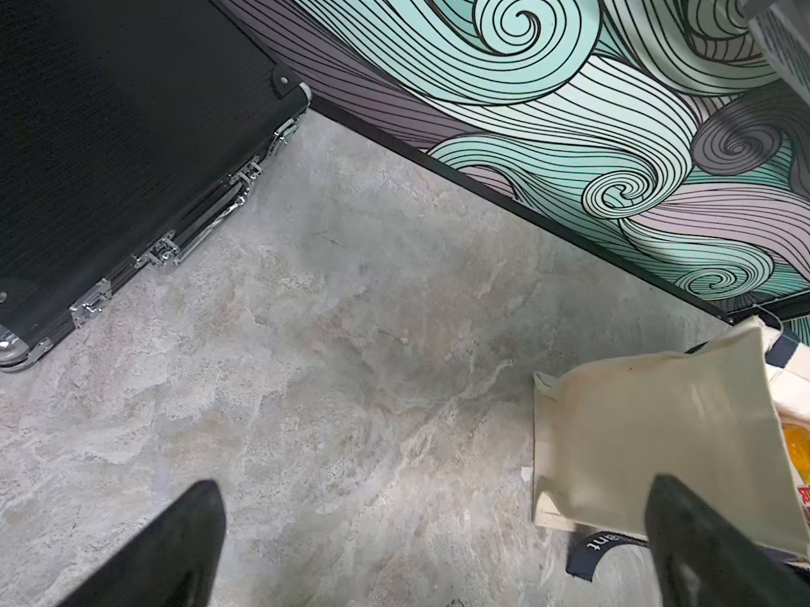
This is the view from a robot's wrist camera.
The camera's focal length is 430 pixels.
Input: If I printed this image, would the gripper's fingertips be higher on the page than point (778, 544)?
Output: Yes
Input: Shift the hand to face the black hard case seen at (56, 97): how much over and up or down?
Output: Left 25.5 cm; up 4.2 cm
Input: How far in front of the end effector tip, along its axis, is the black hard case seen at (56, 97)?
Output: ~24.0 cm
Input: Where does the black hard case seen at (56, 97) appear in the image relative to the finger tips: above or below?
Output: Above
